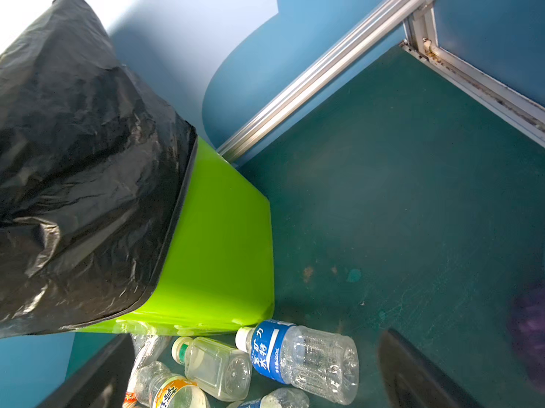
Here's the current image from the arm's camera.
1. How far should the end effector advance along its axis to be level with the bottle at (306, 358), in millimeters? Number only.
112
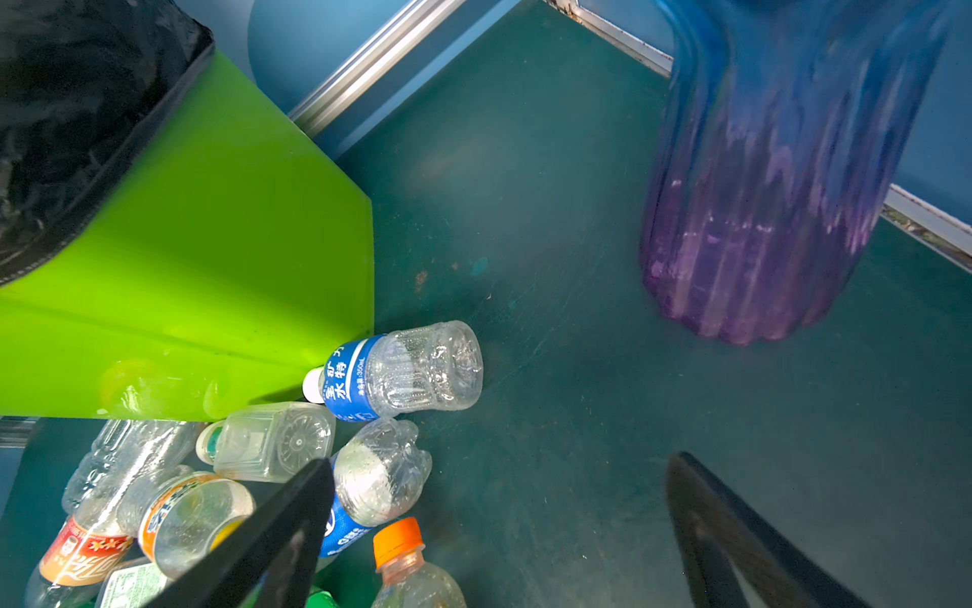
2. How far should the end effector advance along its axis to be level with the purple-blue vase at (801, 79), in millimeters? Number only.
36
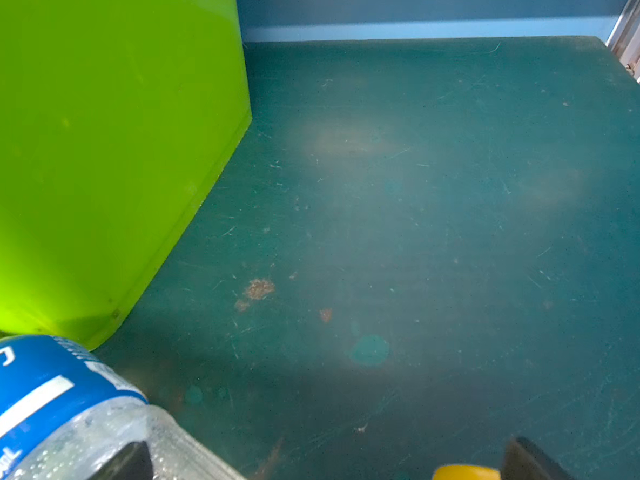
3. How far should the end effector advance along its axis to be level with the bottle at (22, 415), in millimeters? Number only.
13
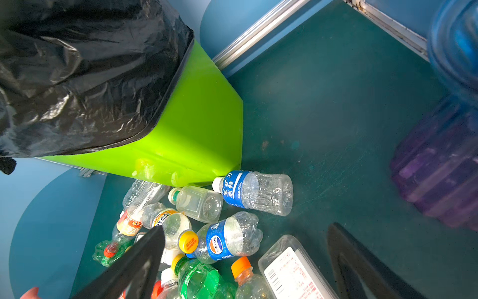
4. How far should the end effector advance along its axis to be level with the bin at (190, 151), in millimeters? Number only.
180
